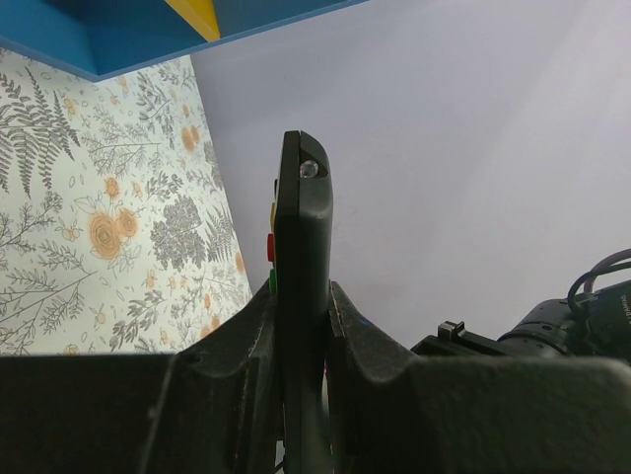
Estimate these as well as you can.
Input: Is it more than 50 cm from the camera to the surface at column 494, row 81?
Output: yes
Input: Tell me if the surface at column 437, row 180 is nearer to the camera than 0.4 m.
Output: no
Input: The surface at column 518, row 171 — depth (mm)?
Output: Around 706 mm.
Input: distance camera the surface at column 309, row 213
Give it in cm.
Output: 8.3 cm.
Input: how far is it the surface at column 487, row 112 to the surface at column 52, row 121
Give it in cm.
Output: I get 66.8 cm.
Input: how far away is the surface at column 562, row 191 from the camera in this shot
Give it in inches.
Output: It's roughly 27.7 in from the lens.
